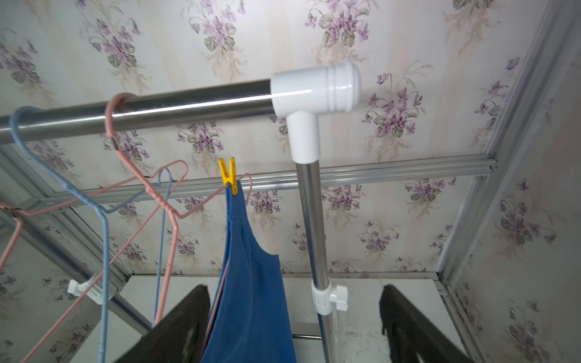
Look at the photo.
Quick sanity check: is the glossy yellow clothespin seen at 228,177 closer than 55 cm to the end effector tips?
Yes.
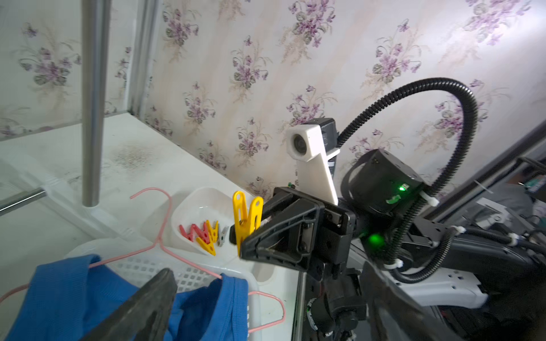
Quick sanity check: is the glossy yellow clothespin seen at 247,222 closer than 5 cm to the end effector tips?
No.
